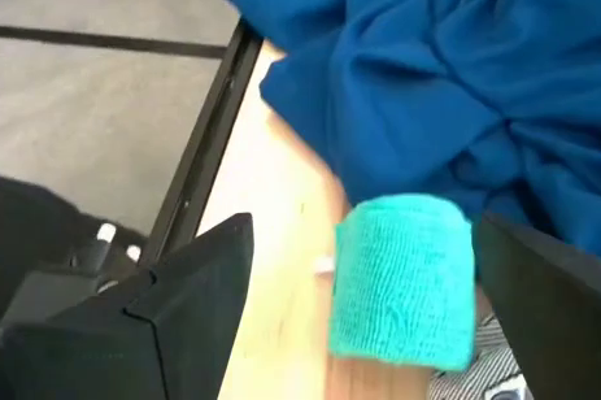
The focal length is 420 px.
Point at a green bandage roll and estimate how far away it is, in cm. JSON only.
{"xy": [404, 277], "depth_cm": 13.3}
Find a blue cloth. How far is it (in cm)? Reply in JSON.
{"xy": [531, 77], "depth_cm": 19.3}
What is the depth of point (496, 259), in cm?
9.5
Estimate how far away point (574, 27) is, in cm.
18.7
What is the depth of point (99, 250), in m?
0.144
